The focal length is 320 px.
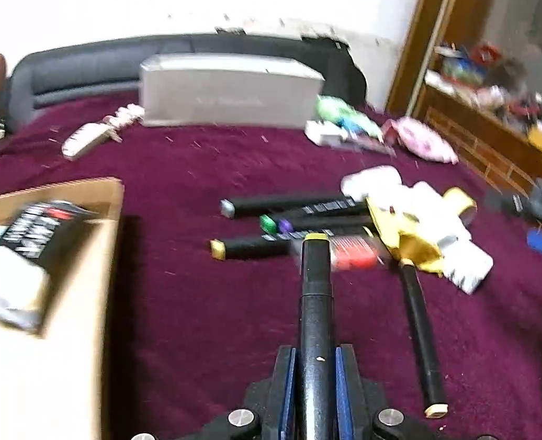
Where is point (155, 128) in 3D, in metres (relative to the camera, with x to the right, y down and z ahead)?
(-0.185, -0.149, 0.477)

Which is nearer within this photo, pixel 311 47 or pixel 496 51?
pixel 496 51

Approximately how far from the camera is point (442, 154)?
555 mm

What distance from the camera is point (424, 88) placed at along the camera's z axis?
4.440ft

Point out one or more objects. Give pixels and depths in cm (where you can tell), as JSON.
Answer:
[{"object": "blurred black-and-white package", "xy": [23, 267]}, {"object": "cardboard box", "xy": [23, 340]}, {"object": "black marker", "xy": [317, 340], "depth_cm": 10.4}]

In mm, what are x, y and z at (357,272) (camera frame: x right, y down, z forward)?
(74, 45, 268)

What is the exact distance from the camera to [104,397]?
13.5 centimetres

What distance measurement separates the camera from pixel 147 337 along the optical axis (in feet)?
0.622

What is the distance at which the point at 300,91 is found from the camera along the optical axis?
500 millimetres

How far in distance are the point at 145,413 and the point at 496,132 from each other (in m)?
1.257

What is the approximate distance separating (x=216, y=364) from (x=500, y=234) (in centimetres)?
42.1

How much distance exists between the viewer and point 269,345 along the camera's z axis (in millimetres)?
198

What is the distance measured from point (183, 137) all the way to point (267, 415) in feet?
1.455

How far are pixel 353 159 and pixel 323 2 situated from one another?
150.2 centimetres

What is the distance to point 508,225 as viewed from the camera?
40.6 centimetres

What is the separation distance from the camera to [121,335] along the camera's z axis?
0.613ft

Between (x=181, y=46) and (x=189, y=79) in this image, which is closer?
(x=189, y=79)

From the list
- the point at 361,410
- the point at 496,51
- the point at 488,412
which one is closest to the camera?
the point at 361,410
